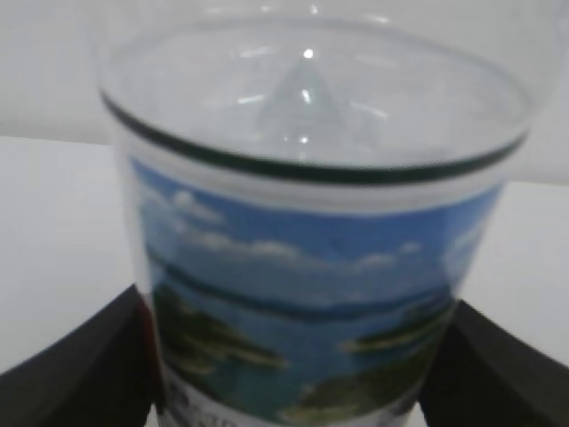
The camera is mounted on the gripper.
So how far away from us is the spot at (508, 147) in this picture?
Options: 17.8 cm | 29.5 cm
29.5 cm
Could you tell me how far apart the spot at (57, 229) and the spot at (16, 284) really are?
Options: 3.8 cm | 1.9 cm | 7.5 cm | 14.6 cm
3.8 cm
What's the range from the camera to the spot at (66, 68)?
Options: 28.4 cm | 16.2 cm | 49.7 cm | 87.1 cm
28.4 cm
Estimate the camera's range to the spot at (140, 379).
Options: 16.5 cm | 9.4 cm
9.4 cm
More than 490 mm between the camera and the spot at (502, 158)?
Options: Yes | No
No
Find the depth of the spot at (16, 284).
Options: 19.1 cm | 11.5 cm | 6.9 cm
19.1 cm
